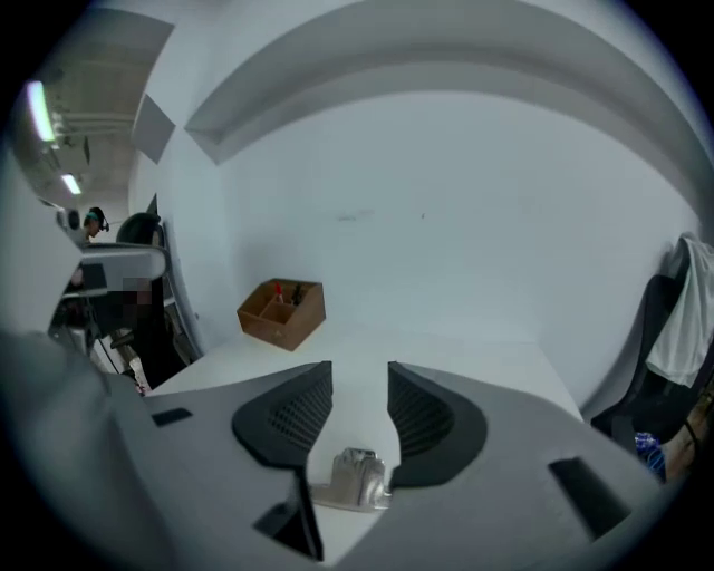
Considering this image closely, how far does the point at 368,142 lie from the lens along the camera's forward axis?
1.031ft

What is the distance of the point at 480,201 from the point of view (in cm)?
27.9

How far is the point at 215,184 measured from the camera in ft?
1.644

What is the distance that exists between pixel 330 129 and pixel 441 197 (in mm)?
313

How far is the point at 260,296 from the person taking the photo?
0.474 metres

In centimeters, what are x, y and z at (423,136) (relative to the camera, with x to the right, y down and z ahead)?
(13.6, -30.4, 27.3)

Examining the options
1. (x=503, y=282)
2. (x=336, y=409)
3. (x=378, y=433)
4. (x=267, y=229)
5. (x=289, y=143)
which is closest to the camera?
(x=378, y=433)

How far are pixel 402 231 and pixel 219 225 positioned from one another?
70.0 centimetres

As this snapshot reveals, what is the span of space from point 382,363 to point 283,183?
1.759ft

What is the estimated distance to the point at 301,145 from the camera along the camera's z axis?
0.364m

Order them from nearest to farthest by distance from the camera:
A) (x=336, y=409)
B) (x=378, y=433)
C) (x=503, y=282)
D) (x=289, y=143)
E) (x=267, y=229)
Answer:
(x=378, y=433), (x=336, y=409), (x=503, y=282), (x=289, y=143), (x=267, y=229)

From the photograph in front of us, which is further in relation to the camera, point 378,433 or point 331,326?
point 331,326

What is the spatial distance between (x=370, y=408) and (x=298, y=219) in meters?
0.478

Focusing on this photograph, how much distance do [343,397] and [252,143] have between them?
760 mm

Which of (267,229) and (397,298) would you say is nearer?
(397,298)

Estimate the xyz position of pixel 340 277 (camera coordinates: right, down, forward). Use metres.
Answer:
(-0.046, -0.014, 0.447)

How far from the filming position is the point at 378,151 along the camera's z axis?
0.315m

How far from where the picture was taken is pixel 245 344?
1.319 ft

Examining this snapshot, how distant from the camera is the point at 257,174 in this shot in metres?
0.439

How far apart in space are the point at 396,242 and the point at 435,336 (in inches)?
10.21

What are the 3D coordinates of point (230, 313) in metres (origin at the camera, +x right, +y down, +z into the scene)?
(-0.567, 0.141, 0.638)

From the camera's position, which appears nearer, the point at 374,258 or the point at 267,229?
the point at 374,258

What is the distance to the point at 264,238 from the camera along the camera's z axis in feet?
1.646
